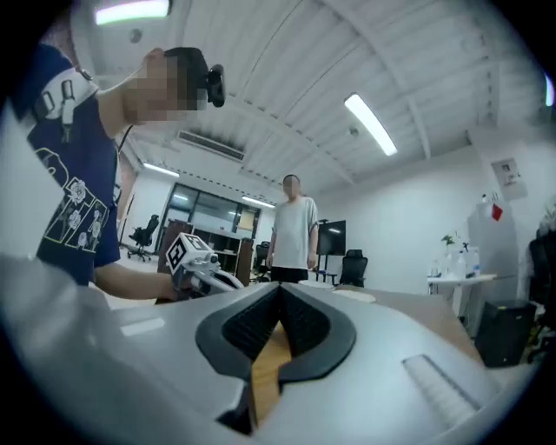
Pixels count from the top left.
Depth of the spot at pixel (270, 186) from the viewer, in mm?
Somewhere near 4022 millimetres.
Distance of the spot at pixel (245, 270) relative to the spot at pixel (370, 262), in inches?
~97.0 inches
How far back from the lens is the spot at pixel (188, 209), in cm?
Its depth is about 427.3 centimetres.
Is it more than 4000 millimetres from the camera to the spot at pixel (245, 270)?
no
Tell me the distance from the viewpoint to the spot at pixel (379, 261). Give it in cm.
Roughly 219.9 centimetres from the viewpoint.
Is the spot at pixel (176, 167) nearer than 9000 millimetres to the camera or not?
yes
